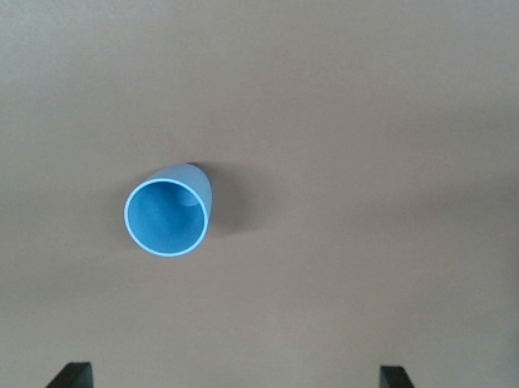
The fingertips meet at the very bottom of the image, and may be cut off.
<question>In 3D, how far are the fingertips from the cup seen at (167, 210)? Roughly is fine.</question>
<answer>It measures 38 centimetres.</answer>
